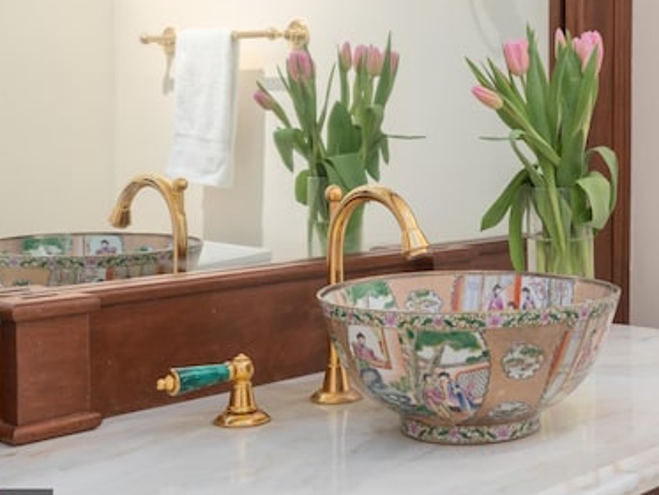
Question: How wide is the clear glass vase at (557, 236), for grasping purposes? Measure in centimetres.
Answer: 10 cm

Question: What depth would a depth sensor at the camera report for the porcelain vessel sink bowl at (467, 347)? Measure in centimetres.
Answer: 213 cm

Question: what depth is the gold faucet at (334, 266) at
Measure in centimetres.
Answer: 244 cm

